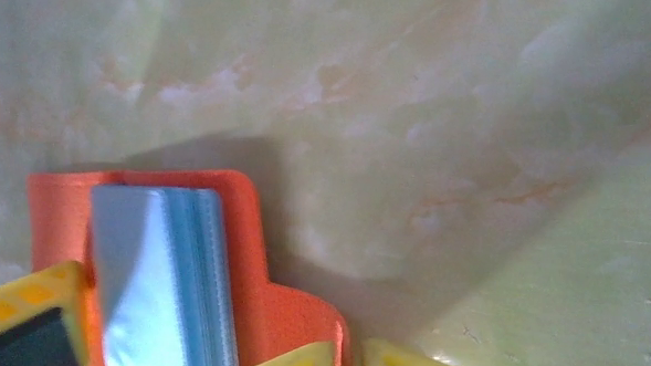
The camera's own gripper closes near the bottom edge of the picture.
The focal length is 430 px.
Seen from the wrist camera, the card holder @ (158, 236) is offset from the fingertips by 5 cm to the left.
Counting only the direction the gripper points, the card holder @ (158, 236) is ahead of the jaw tips by 3 cm.
To line the gripper up with the card holder @ (158, 236) in its own frame, it must move 1 cm up.
